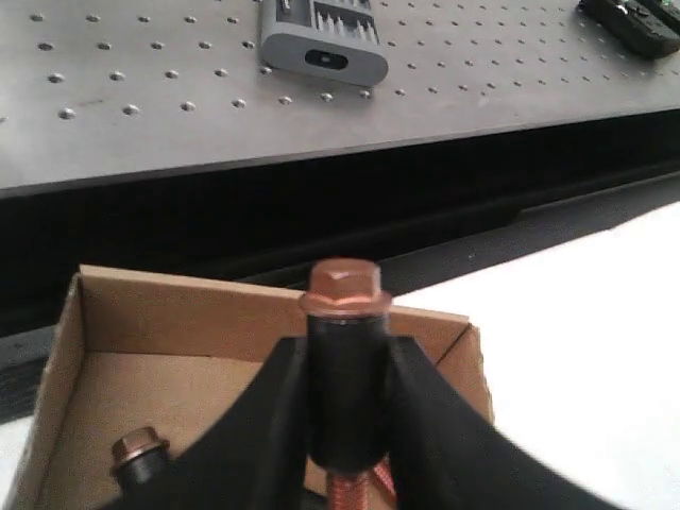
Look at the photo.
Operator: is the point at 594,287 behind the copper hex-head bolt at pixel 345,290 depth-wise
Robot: yep
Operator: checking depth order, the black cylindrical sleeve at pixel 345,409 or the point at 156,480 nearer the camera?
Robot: point at 156,480
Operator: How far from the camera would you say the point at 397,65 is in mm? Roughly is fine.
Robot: 324
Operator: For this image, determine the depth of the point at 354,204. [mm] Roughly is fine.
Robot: 283
